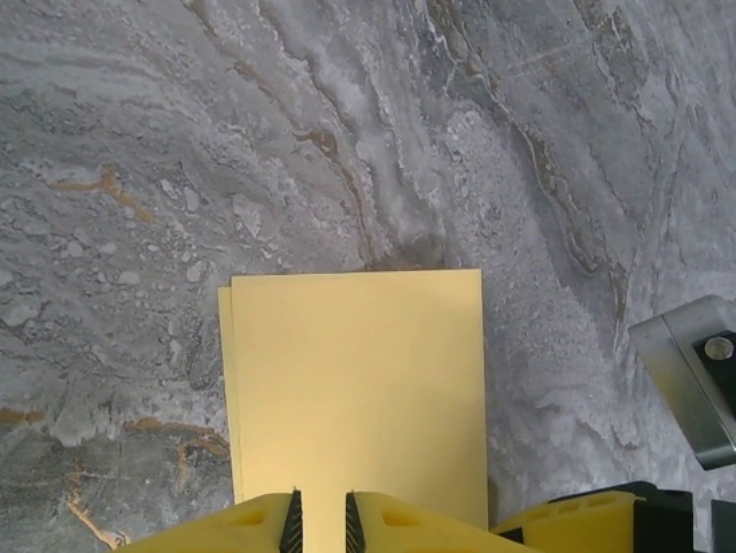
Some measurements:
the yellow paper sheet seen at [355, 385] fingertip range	60 mm
